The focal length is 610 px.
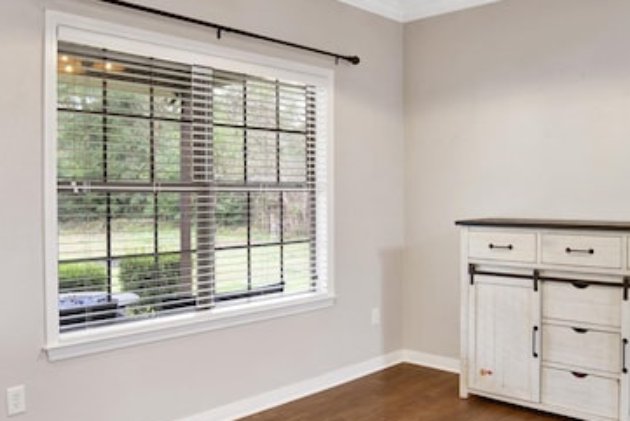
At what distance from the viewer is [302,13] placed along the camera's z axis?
3957mm

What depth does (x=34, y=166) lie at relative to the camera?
277 cm

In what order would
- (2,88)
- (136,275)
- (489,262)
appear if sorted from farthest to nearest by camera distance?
(489,262) > (136,275) > (2,88)

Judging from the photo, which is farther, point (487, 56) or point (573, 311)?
point (487, 56)

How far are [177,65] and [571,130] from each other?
2.46 metres

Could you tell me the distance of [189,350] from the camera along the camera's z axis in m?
3.36

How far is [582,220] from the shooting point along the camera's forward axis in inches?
150

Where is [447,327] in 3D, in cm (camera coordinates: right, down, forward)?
(98, 86, 449)

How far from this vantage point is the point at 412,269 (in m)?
4.70

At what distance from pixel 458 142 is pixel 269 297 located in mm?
1776

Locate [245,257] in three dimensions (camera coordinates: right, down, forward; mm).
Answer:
(-416, 282, 3697)

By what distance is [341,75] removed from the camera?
4.21 meters

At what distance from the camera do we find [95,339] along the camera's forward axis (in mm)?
2955

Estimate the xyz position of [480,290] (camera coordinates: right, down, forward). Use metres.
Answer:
(1.03, 0.50, 3.79)

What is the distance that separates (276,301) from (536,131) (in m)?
2.04

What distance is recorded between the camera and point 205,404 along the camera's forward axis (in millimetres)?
3431

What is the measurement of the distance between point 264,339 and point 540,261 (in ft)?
5.57

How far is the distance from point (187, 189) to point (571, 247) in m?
2.16

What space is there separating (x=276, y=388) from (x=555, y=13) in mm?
2979

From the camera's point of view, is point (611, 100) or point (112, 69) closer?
point (112, 69)

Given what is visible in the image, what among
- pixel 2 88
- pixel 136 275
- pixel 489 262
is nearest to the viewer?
pixel 2 88

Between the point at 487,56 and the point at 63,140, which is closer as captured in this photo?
the point at 63,140

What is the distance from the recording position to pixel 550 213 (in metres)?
3.98
